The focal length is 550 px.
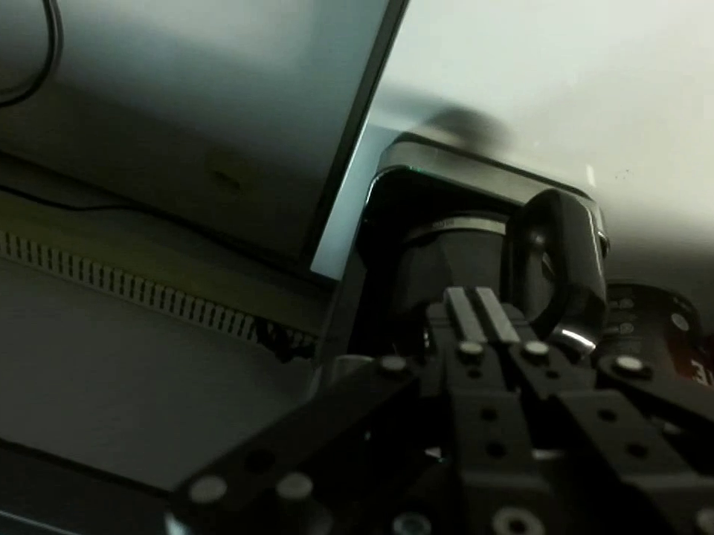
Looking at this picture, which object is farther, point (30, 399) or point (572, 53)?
point (30, 399)

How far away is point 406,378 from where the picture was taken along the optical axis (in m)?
0.116

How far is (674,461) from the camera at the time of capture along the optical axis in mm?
85

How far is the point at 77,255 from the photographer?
66.5 cm

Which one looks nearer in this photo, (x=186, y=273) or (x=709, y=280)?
(x=709, y=280)

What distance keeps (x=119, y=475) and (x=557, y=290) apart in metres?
0.483

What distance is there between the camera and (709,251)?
1.584ft

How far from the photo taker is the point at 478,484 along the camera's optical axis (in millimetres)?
79

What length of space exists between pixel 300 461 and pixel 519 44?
1.259ft

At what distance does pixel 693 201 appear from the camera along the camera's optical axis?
17.79 inches

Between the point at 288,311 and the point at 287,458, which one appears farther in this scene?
the point at 288,311

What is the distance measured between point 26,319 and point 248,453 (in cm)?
67.7

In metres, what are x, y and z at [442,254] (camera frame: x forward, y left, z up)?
(0.402, -0.063, 0.010)

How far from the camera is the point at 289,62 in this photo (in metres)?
0.592

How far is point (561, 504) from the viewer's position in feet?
0.277

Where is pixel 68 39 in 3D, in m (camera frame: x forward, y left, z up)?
(0.631, 0.327, 0.259)

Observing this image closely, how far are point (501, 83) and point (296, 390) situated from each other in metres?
0.441

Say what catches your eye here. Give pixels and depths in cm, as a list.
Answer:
- shiny black handle (576,249): 33.0 cm
